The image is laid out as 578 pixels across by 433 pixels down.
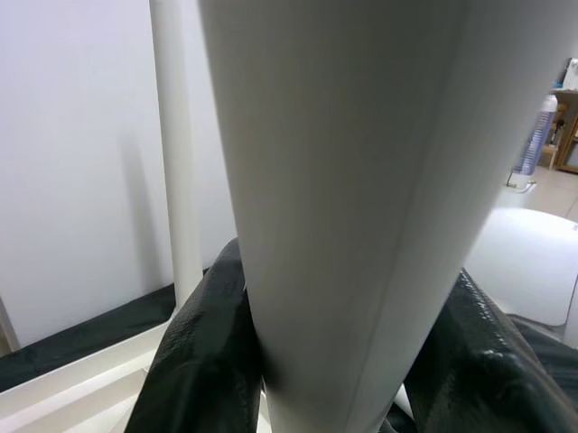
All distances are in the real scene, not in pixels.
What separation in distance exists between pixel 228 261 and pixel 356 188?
0.107ft

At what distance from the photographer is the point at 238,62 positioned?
5.3 cm

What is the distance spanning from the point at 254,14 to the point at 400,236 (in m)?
0.039

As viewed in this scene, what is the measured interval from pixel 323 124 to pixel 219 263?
1.47 inches

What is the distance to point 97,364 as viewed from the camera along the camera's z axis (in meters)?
0.437

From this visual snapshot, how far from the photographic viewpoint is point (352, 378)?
0.061m

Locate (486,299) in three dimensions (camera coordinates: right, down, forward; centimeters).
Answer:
(3.7, 1.6, 7.0)

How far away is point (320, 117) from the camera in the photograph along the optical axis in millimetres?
51

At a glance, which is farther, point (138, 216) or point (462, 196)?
point (138, 216)

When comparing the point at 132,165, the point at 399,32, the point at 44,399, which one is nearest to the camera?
the point at 399,32

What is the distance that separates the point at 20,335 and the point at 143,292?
0.561 ft

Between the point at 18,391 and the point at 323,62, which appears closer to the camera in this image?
the point at 323,62

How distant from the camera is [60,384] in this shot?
40.8 centimetres

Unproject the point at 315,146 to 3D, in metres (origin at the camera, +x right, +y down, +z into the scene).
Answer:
(0.003, -0.010, 0.054)

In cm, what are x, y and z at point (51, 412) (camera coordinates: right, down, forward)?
(-24.5, 20.0, 37.1)

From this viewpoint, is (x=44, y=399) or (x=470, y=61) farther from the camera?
(x=44, y=399)

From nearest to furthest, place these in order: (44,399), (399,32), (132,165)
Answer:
(399,32), (44,399), (132,165)

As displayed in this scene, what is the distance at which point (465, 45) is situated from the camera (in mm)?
45

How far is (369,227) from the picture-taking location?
0.192 feet

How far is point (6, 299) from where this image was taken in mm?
466

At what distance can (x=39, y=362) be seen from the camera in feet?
1.547

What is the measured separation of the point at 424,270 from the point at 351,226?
0.053 ft
